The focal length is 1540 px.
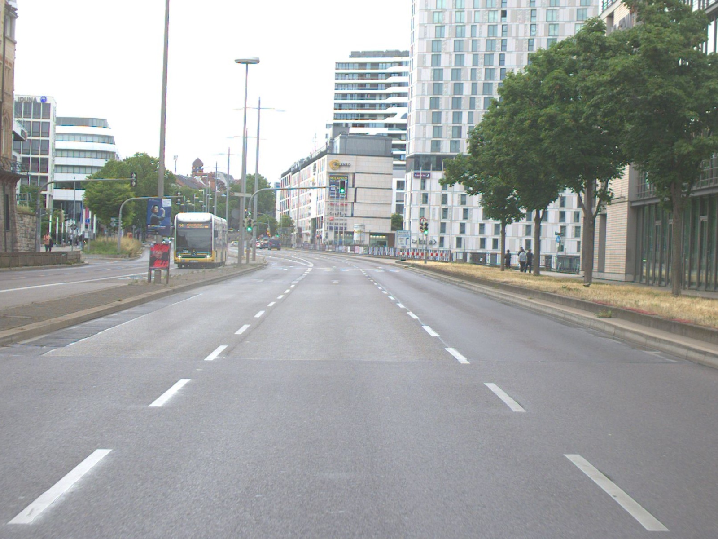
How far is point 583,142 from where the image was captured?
56.1 metres

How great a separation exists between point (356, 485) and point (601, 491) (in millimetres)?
1550

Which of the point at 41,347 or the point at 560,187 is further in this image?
the point at 560,187

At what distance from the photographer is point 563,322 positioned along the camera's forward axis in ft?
103

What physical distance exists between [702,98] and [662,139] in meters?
2.33

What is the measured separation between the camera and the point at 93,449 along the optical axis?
11353mm

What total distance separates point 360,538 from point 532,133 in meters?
51.4

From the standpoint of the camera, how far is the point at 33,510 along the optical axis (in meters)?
8.66

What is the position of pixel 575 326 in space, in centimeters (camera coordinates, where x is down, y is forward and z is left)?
(110, 2982, -418)

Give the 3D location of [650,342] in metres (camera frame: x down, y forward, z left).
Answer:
(1.20, 25.35, -4.80)

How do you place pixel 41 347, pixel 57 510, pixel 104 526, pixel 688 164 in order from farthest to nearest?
pixel 688 164
pixel 41 347
pixel 57 510
pixel 104 526

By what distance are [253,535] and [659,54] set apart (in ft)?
113

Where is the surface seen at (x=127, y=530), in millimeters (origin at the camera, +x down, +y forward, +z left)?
(1390, 8232, 1241)

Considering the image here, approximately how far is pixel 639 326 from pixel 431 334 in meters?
3.59

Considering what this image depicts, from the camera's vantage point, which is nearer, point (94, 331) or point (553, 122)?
point (94, 331)

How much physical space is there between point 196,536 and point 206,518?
1.56 ft

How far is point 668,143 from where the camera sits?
4256cm

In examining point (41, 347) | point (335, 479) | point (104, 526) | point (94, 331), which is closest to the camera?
point (104, 526)

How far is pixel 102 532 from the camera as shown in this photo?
26.7ft

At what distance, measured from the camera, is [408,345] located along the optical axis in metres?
23.9

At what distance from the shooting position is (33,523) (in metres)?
8.29

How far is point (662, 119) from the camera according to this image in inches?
1730

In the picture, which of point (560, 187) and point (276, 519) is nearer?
point (276, 519)
